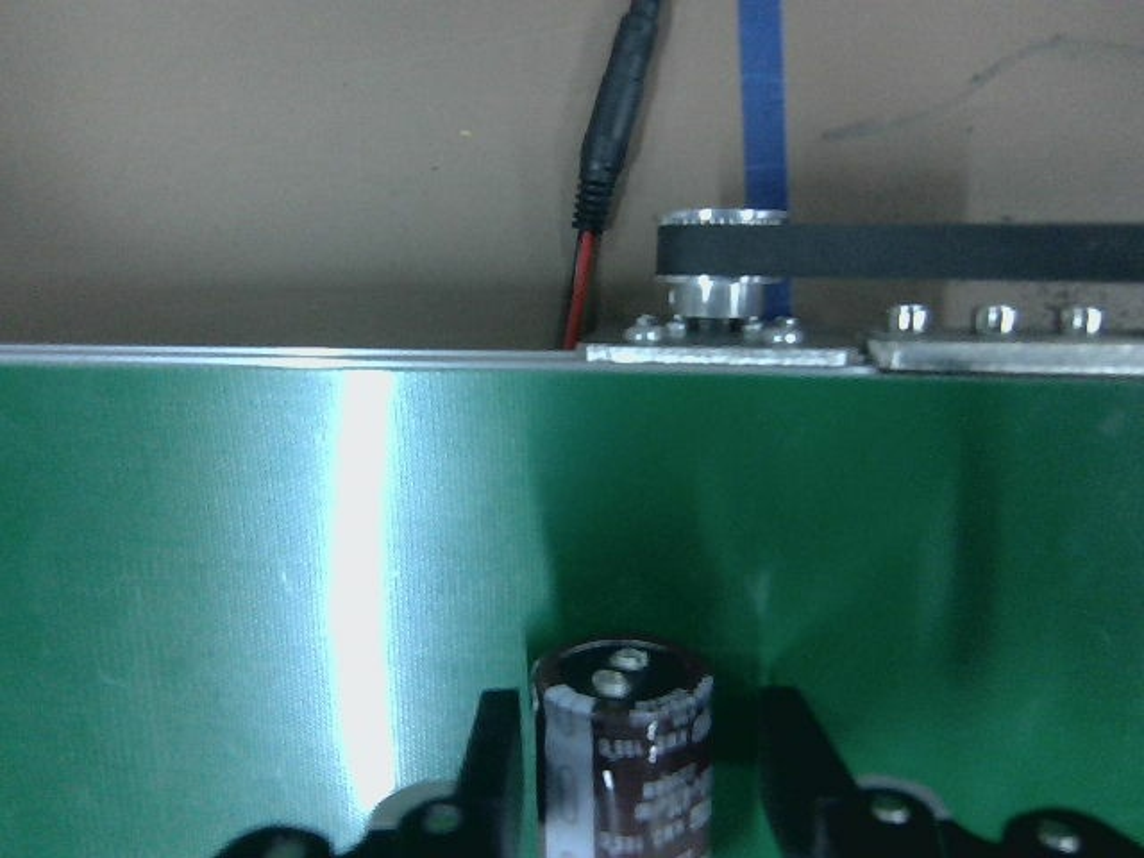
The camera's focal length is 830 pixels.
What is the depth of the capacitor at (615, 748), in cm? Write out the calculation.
True size ≈ 2.8 cm
Edges: (538, 748), (710, 748)
Apparent size = 710 - 538 = 172 px
Distance from the camera = focal length · true size / apparent size = 830 · 2.8 / 172 = 13.5 cm
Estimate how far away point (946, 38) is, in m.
0.19
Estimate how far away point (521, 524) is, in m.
0.16
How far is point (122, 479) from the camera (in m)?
0.17
